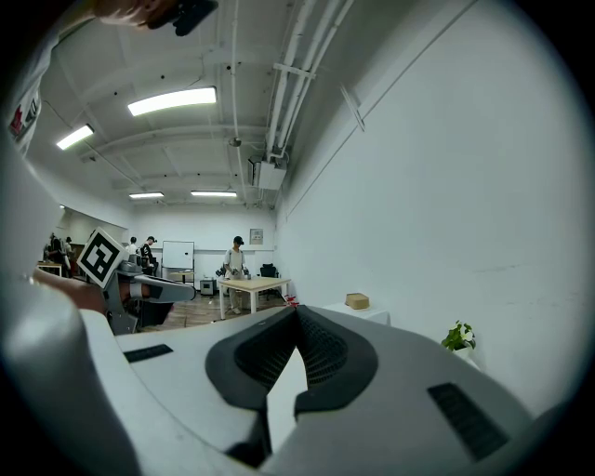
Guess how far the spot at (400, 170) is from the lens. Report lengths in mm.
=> About 628mm.
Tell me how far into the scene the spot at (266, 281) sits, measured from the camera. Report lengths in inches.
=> About 100.4in.
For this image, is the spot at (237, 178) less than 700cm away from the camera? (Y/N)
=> Y.
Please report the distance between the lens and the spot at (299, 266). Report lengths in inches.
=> About 90.3in.
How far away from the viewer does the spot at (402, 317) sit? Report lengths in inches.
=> About 23.0in.
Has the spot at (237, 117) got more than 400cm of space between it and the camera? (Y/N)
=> N.
